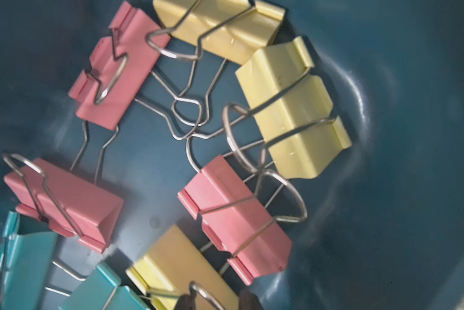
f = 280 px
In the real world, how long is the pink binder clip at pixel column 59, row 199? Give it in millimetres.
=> 54 millimeters
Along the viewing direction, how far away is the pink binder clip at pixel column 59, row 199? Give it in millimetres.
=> 129 millimeters
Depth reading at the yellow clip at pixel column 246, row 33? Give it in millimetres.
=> 110 millimeters
